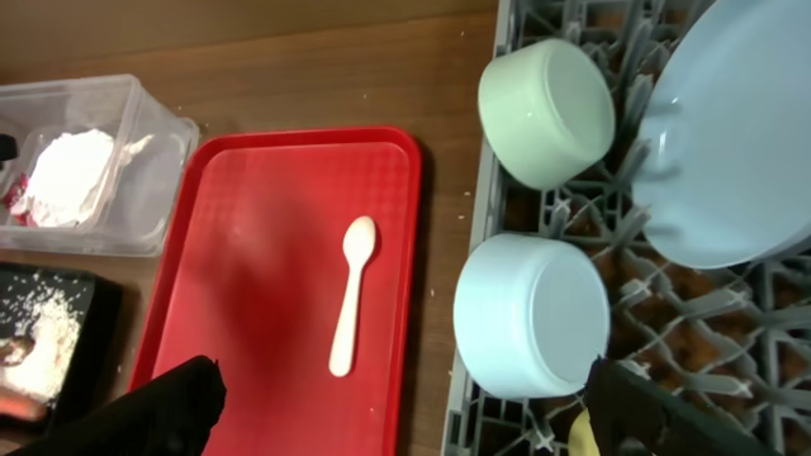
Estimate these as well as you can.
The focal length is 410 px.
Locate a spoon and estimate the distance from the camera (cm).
(351,298), 40 cm

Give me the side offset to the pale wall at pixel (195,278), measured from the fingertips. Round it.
This image doesn't seem to have a pale wall in it.

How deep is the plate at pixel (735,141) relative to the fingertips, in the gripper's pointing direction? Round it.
20 cm.

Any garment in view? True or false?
False.

